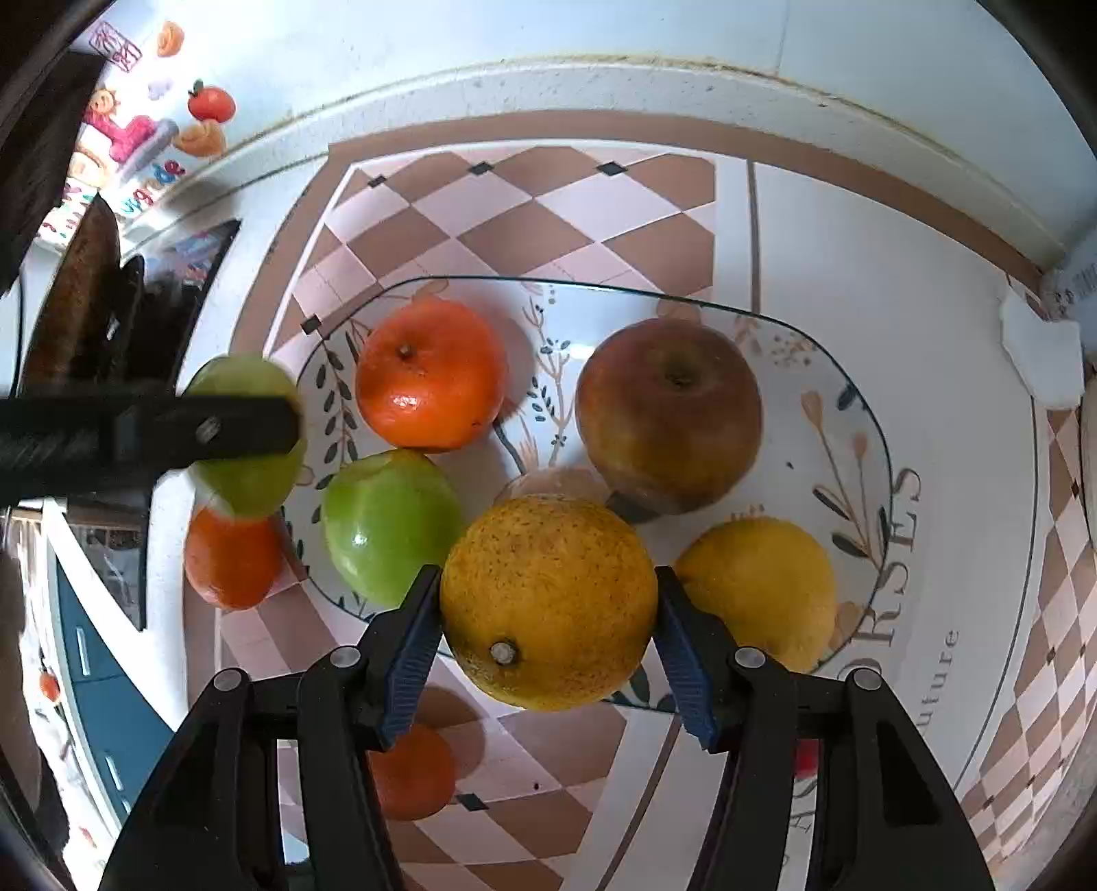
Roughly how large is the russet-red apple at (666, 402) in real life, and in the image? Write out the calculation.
Actual span ≈ 6.0 cm
Edge pixels: (635, 324), (707, 505)
Apparent span = √((707 − 635)² + (505 − 324)²) = 195 px
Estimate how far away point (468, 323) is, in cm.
14.7
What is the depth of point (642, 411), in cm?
11.6
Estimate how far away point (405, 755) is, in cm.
14.0
